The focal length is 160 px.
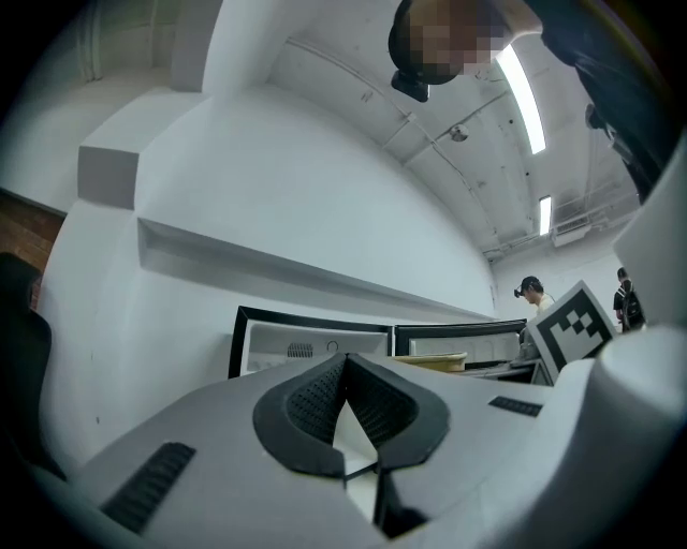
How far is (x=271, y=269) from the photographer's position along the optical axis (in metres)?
0.73

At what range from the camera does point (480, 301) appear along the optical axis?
2.09 meters

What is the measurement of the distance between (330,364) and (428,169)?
235.3 centimetres

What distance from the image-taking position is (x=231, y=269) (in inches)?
24.61

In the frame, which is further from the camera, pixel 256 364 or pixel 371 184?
pixel 371 184

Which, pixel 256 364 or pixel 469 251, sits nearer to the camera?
pixel 256 364

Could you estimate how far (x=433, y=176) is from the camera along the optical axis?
1773 millimetres

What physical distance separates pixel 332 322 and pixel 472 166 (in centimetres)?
260.2

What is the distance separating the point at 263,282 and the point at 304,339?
35.1 centimetres

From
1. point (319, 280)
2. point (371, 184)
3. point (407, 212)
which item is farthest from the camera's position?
point (407, 212)

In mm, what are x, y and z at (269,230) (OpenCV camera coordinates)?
(-305, -179, 615)

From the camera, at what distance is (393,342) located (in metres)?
0.43

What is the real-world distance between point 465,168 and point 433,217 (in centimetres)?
93.7

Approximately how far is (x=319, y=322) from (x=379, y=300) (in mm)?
802

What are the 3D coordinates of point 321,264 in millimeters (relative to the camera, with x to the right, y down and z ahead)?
(-104, -42, 713)

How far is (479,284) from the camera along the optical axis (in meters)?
2.26

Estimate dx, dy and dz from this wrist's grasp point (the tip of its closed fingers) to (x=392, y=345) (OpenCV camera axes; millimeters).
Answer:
(127, 151, 317)

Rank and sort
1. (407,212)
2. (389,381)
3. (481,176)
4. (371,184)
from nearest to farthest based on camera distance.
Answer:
1. (389,381)
2. (371,184)
3. (407,212)
4. (481,176)

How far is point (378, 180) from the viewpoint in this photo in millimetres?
1211

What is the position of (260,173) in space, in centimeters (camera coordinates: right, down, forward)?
(-40.1, -47.9, 64.6)

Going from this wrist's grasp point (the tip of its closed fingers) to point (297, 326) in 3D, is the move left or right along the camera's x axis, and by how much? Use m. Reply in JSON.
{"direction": "left", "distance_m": 0.106}

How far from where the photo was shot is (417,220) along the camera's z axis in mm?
1406

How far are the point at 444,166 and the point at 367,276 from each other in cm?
188.9

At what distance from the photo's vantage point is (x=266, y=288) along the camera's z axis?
2.288 feet

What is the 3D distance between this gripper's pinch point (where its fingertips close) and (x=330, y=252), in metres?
0.67

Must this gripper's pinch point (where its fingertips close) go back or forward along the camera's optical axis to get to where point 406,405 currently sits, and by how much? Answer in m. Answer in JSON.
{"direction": "back", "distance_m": 0.053}

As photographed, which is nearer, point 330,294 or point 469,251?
point 330,294
